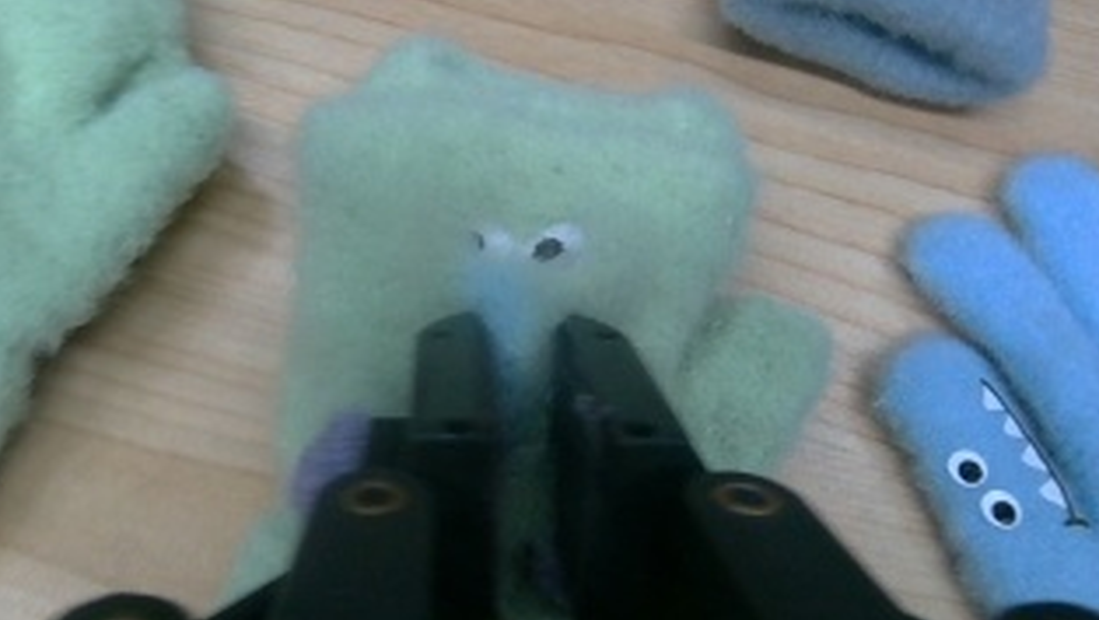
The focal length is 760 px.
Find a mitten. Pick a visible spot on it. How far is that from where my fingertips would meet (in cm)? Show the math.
Where the fingertips would meet: at (500, 390), depth ≈ 11.2 cm
Mitten: at (908, 5), depth ≈ 13.2 cm
Ahead = object depth - fingertip depth = 13.2 - 11.2 = 2.0 cm
Right of the fingertips ≈ 7.3 cm
Down from the fingertips ≈ -6.6 cm
Straight-line distance = √(ahead² + right² + down²) = √(2.0² + 7.3² + (-6.6)²) = 10.0 cm
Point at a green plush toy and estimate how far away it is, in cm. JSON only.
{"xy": [519, 197], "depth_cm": 9.6}
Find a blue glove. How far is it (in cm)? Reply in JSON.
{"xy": [1037, 418], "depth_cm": 11.6}
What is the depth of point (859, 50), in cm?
14.0
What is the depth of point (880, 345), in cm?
12.9
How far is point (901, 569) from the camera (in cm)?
11.5
